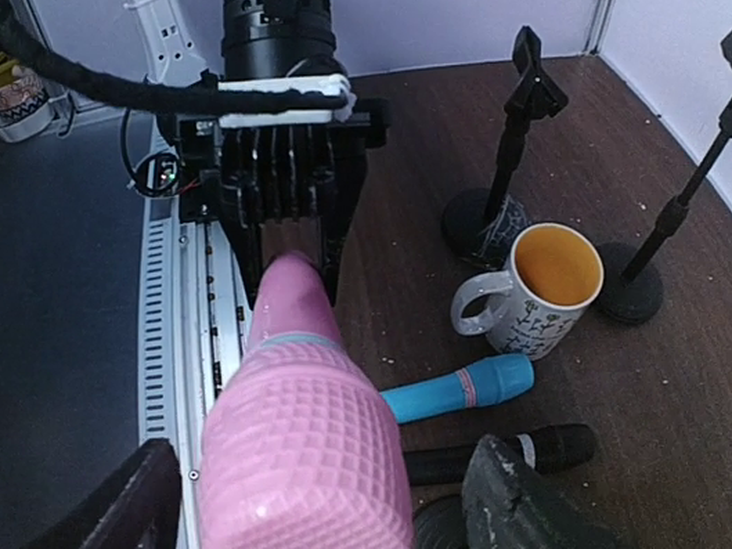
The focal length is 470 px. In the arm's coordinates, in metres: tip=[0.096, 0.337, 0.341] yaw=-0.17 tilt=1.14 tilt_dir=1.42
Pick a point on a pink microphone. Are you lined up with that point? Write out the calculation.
Pink microphone: pixel (302, 472)
Going straight down, the gripper lands at: (321, 465)
Gap right in the picture ≈ -0.002 m
Gap up in the picture ≈ -0.007 m
Picture right, in the arm's axes = (cos(yaw), sin(yaw)) = (cos(-0.17), sin(-0.17)) = (0.986, -0.169)
Picture up, in the arm's axes = (-sin(yaw), cos(yaw)) = (0.169, 0.986)
Move = gap right × picture right + gap up × picture up = -0.002 × (0.986, -0.169) + (-0.007) × (0.169, 0.986) = (-0.003, -0.007) m
New position = tip + move = (0.096, 0.337) + (-0.003, -0.007) = (0.093, 0.330) m
Distance to move = √((-0.003)² + (-0.007)²) = 0.008 m
Lined up (within 0.02 m)? 0.008 < 0.02, so yes
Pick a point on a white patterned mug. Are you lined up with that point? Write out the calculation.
White patterned mug: pixel (548, 282)
Going straight down, the gripper lands at: (321, 465)
Gap right in the picture ≈ 0.219 m
Gap up in the picture ≈ 0.212 m
Picture right, in the arm's axes = (cos(yaw), sin(yaw)) = (cos(-0.17), sin(-0.17)) = (0.986, -0.169)
Picture up, in the arm's axes = (-sin(yaw), cos(yaw)) = (0.169, 0.986)
Move = gap right × picture right + gap up × picture up = 0.219 × (0.986, -0.169) + 0.212 × (0.169, 0.986) = (0.252, 0.172) m
New position = tip + move = (0.096, 0.337) + (0.252, 0.172) = (0.348, 0.509) m
Distance to move = √(0.252² + 0.172²) = 0.305 m
Lined up (within 0.02 m)? 0.305 ≥ 0.02, so no
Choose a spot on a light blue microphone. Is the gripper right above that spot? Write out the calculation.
Light blue microphone: pixel (496, 379)
Going straight down, the gripper lands at: (321, 465)
Gap right in the picture ≈ 0.142 m
Gap up in the picture ≈ 0.119 m
Picture right, in the arm's axes = (cos(yaw), sin(yaw)) = (cos(-0.17), sin(-0.17)) = (0.986, -0.169)
Picture up, in the arm's axes = (-sin(yaw), cos(yaw)) = (0.169, 0.986)
Move = gap right × picture right + gap up × picture up = 0.142 × (0.986, -0.169) + 0.119 × (0.169, 0.986) = (0.160, 0.093) m
New position = tip + move = (0.096, 0.337) + (0.160, 0.093) = (0.256, 0.430) m
Distance to move = √(0.160² + 0.093²) = 0.185 m
Lined up (within 0.02 m)? 0.185 ≥ 0.02, so no
